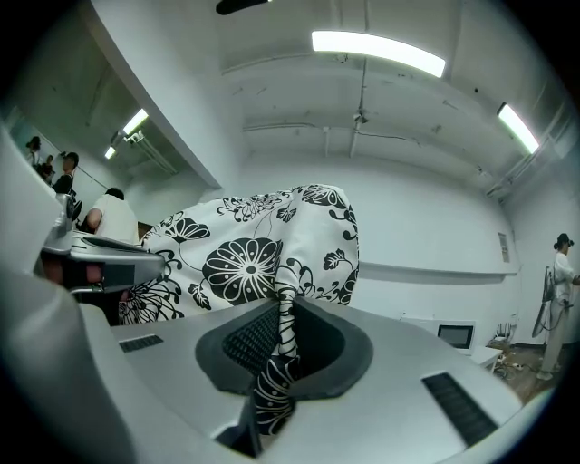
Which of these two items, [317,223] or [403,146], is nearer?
[317,223]

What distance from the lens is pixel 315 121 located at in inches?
61.83

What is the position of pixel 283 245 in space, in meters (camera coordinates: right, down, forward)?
(-0.007, 0.013, 0.121)

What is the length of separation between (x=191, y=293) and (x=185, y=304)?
19 mm

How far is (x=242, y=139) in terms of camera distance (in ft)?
6.01

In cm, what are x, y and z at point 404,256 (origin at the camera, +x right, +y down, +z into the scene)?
(130.7, 28.9, 128.9)

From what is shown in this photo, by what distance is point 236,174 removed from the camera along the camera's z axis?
1.93 metres

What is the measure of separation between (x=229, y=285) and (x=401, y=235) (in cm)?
186.0

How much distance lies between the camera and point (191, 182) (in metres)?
2.11

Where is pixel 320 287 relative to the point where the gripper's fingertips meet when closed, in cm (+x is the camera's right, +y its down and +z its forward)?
(3.4, -0.2, 0.9)

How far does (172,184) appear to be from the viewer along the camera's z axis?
2.27 meters

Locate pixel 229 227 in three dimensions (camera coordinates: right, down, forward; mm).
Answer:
(-70, -4, 150)

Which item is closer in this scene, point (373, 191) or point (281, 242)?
point (281, 242)

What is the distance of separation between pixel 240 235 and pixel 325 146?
208.7cm

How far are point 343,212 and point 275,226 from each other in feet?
0.24

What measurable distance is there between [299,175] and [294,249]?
1.88 meters

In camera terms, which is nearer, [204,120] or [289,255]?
[289,255]

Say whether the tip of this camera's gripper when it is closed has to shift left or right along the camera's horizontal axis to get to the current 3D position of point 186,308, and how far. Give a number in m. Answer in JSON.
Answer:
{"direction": "left", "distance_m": 0.104}

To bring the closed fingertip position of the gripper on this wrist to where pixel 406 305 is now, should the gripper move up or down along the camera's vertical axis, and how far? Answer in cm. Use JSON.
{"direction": "down", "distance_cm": 79.9}

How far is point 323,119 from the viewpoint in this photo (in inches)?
61.87

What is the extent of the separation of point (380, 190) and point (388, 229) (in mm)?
540

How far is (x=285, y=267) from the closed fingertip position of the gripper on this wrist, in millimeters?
23

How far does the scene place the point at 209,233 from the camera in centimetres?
14.4

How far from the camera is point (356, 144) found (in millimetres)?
1629

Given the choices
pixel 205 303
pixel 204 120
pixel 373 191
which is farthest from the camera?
pixel 373 191

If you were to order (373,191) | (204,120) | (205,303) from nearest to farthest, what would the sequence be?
(205,303) → (204,120) → (373,191)

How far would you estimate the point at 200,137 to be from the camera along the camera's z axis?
3.866 ft
